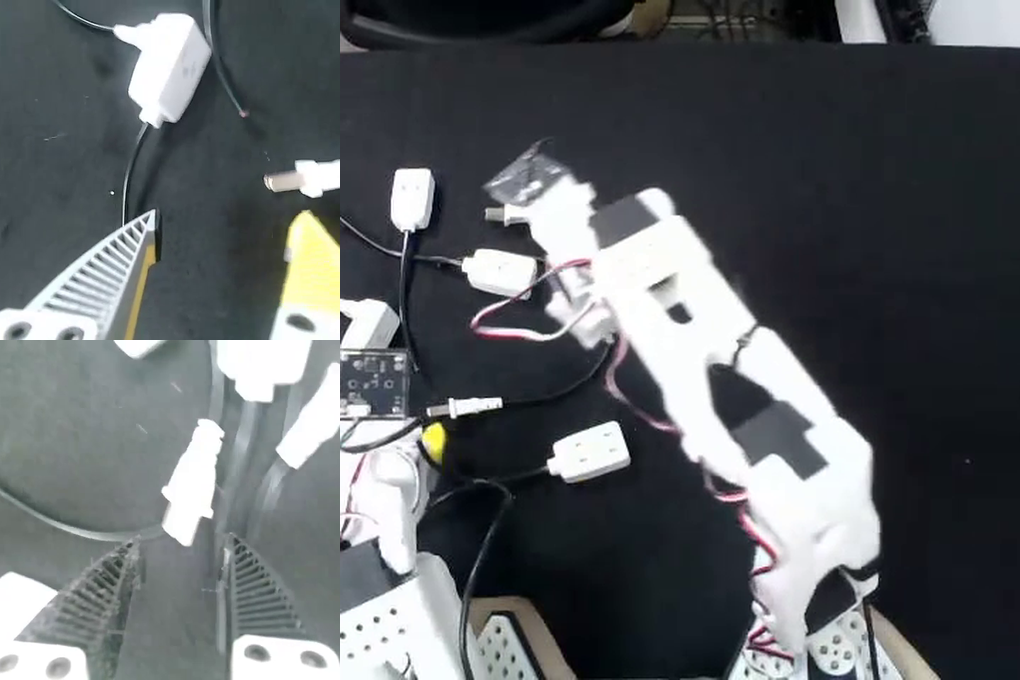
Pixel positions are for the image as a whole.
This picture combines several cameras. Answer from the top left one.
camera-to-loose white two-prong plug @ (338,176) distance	139 millimetres
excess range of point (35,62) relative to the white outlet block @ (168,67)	71 millimetres
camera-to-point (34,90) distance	226 millimetres
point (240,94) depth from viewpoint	175 millimetres
